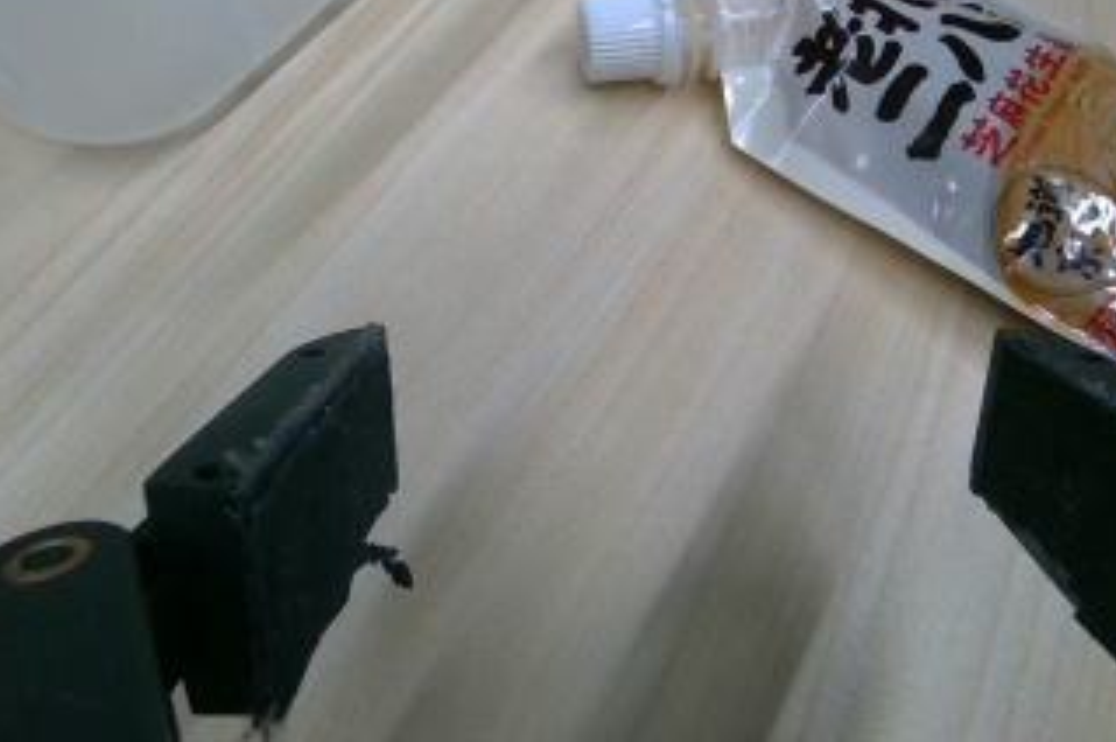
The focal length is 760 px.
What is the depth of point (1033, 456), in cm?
8.4
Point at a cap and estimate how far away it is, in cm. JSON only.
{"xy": [627, 15], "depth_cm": 14.8}
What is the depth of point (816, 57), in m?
0.150
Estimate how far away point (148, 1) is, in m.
0.111
